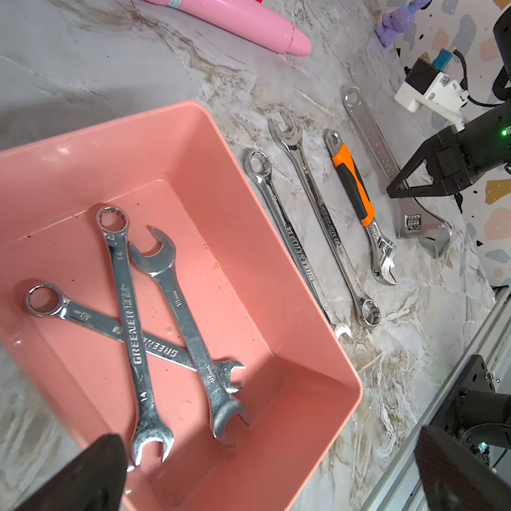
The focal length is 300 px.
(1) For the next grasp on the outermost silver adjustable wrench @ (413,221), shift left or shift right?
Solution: right
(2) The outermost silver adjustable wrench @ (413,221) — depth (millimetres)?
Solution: roughly 458 mm
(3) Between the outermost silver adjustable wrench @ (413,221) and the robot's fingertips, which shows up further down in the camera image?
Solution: the robot's fingertips
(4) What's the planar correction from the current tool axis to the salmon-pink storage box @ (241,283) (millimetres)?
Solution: left: 27 mm, then down: 40 mm
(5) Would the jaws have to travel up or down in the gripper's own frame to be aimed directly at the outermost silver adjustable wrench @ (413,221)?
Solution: down
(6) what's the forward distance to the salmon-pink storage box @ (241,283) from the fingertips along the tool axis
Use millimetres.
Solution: roughly 170 mm
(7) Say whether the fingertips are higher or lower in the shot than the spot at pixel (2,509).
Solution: higher
